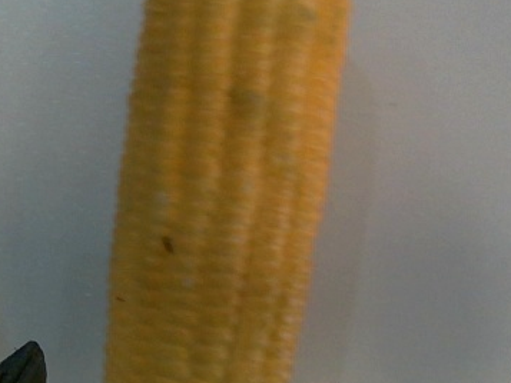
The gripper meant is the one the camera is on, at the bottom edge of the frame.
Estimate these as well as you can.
[request] wrist view, how much up or down to line the jaws with the corn seen at [234, 97]? Measure in m.
[reply] Looks like 0.035 m up.
[request] Sideways adjustment for the corn seen at [234, 97]? Measure in m.
[reply] From here, 0.008 m to the left.
[request] How far forward along the gripper's pointing direction does the corn seen at [234, 97] sit relative to the gripper's fingertips? Measure in m.
[reply] It's 0.043 m.
